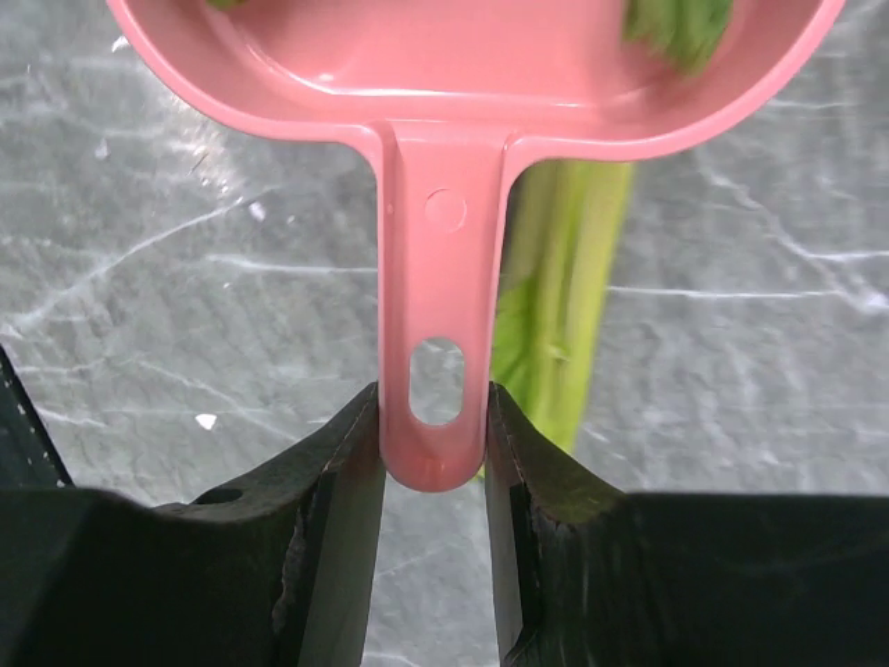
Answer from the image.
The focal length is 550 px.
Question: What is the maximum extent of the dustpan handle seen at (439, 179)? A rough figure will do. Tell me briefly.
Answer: I'd guess 9 centimeters.

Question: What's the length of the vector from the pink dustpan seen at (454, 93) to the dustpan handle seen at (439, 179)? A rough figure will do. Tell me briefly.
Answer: Estimated: 3 centimeters.

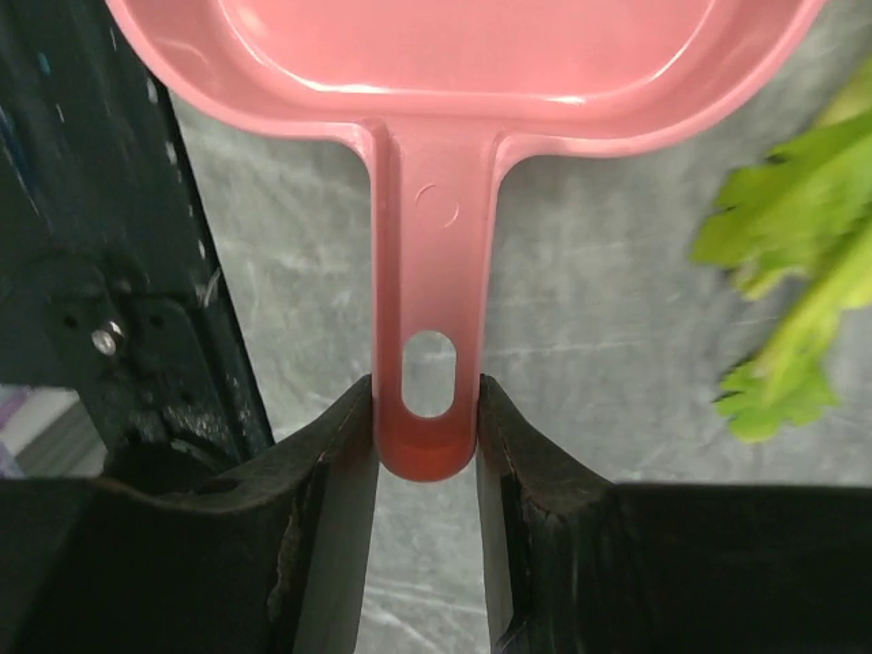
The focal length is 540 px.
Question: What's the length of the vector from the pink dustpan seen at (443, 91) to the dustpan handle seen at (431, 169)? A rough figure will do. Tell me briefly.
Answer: Estimated: 3 centimeters.

